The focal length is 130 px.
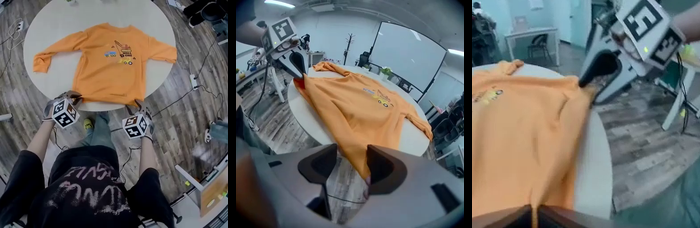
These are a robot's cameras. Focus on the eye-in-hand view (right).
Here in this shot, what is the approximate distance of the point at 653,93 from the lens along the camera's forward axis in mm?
2241

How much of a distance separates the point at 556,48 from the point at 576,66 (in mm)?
546

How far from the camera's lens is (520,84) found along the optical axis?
328 mm

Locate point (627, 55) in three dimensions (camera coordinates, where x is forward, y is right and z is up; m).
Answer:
(0.241, 0.073, 0.098)

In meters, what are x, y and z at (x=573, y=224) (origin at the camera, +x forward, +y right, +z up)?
(0.067, -0.002, -0.066)

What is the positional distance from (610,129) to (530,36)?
9.245 feet

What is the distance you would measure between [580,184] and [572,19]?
4.826 meters

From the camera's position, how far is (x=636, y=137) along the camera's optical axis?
1.381 metres

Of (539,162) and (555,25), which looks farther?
(555,25)

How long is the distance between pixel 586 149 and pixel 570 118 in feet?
0.179

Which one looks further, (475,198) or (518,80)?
(518,80)

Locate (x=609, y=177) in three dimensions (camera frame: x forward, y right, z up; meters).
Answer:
(0.167, 0.033, -0.078)

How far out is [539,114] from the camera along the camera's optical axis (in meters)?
0.221

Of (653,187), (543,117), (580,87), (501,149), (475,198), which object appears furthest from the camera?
(653,187)

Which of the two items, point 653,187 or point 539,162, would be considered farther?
point 653,187

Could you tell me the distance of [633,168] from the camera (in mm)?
1086

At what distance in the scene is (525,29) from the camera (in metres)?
2.295

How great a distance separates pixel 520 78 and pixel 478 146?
22.7 cm

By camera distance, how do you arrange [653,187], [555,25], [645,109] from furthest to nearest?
1. [555,25]
2. [645,109]
3. [653,187]

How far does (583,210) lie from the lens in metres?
0.132

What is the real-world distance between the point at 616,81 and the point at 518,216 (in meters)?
0.244

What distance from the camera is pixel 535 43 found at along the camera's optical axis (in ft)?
9.259

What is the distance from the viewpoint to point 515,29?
2193 mm
